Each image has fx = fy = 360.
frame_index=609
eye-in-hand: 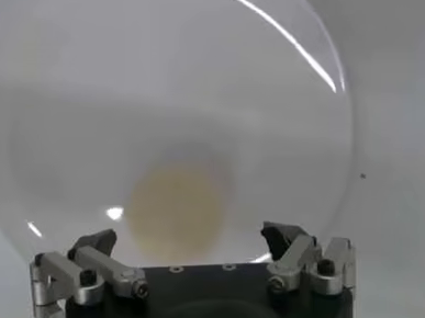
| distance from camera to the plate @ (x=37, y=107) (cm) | 28.7 |
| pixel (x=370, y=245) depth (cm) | 34.0 |
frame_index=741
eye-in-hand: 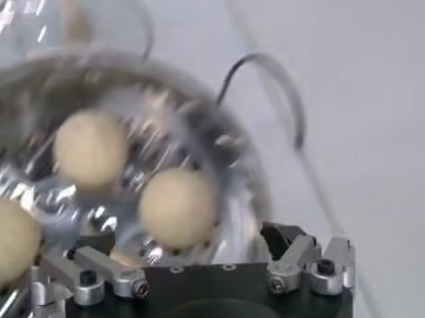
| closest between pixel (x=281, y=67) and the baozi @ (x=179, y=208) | baozi @ (x=179, y=208) |
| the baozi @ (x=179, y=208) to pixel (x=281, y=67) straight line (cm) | 39.8 |
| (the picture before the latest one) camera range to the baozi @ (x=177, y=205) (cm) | 30.9 |
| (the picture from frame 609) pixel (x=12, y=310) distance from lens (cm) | 28.9 |
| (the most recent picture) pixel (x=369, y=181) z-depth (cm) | 49.6 |
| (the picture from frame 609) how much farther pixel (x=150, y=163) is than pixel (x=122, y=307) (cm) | 16.8 |
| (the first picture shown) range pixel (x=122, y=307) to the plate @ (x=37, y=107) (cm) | 21.2 |
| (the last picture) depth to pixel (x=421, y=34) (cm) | 38.3 |
